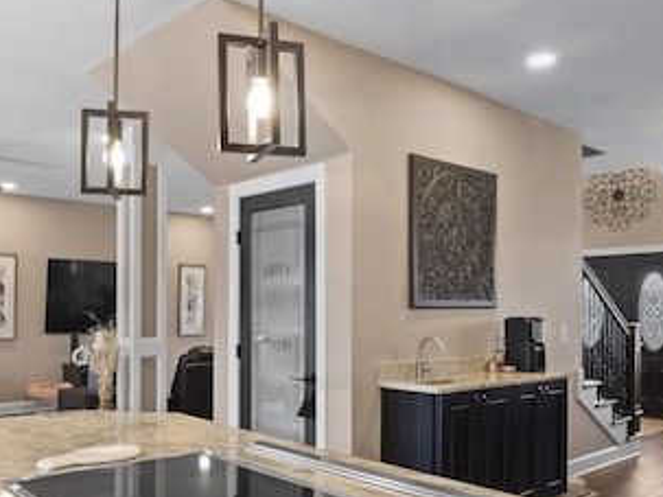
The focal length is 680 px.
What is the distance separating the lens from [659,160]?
6.60 m

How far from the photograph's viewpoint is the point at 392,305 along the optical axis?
4.02 m

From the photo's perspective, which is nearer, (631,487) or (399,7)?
(399,7)

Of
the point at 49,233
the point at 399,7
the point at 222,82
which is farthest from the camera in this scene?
the point at 49,233

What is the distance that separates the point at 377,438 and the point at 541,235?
7.30 ft

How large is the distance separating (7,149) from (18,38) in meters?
2.77

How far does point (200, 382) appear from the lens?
556 cm

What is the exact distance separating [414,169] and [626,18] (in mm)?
1333

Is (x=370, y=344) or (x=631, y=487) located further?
(x=631, y=487)

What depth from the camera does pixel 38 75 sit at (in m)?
4.32

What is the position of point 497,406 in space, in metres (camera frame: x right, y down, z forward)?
(0.99, 0.95, 4.04)

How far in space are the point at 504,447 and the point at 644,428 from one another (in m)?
4.28

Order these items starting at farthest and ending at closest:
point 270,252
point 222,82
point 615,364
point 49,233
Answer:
point 49,233, point 615,364, point 270,252, point 222,82

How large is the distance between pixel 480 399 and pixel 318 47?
214 cm

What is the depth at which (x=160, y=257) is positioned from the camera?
5112 mm

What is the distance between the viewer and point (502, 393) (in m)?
4.07

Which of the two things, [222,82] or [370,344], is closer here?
[222,82]

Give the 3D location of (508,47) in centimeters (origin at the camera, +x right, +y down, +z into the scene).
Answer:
(97, -109, 391)

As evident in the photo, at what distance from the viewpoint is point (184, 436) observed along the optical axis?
210 cm

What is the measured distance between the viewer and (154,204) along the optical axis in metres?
5.34

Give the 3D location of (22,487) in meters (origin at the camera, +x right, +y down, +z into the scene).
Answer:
(-0.70, 0.54, 1.47)

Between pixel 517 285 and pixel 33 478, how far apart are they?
397cm

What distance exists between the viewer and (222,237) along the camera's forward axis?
15.8 feet
